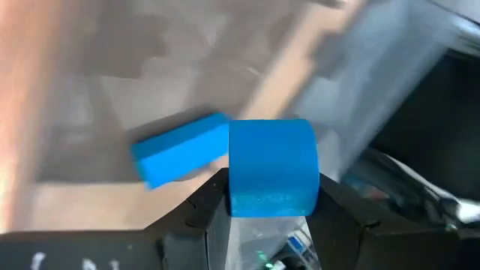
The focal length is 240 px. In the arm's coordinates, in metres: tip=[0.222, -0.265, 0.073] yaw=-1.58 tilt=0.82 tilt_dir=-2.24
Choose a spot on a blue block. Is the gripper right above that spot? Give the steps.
Blue block: pixel (178, 151)
Where the gripper would land: (199, 119)
Offset right in the image ≈ -0.019 m
Offset up in the image ≈ -0.007 m
Image right, in the arm's axes = (cos(yaw), sin(yaw)) = (cos(-1.58), sin(-1.58)) = (-0.009, -1.000)
Image up, in the arm's axes = (-sin(yaw), cos(yaw)) = (1.000, -0.009)
Move = offset right × image right + offset up × image up = -0.019 × (-0.009, -1.000) + (-0.007) × (1.000, -0.009) = (-0.007, 0.019) m
Target = tip + move = (0.222, -0.265) + (-0.007, 0.019) = (0.215, -0.246) m
Length of the move = √((-0.007)² + 0.019²) = 0.02025 m
Lined up (within 0.02 m)? 0.02025 ≥ 0.02, so no
